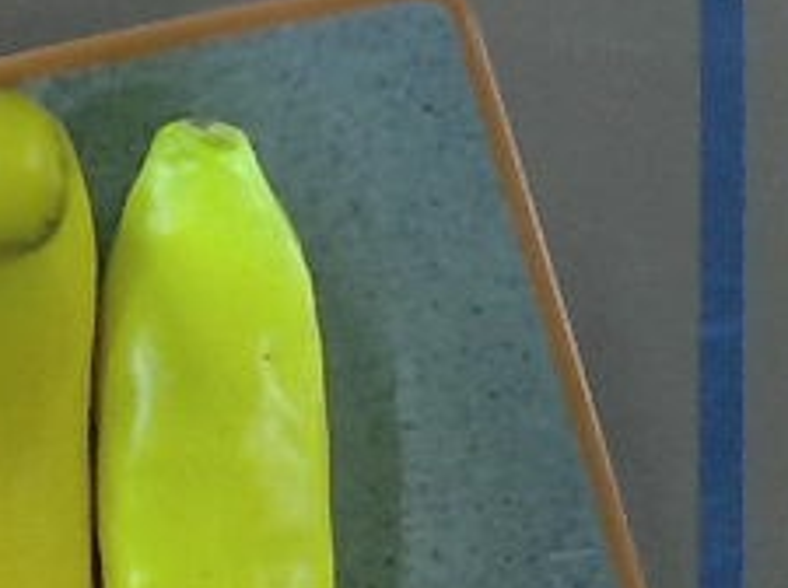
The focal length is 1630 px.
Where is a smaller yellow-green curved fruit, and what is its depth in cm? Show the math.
Pixel: (208, 369)
Opposite edges: (103, 551), (330, 538)
Apparent size = sqrt((330 - 103)**2 + (551 - 538)**2) = 227 px
Actual size ~ 3.3 cm
Distance from the camera = focal length * actual size / apparent size = 1630 * 3.3 / 227 = 23.7 cm
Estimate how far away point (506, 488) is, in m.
0.262
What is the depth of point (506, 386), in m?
0.262
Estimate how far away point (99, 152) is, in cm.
25.0
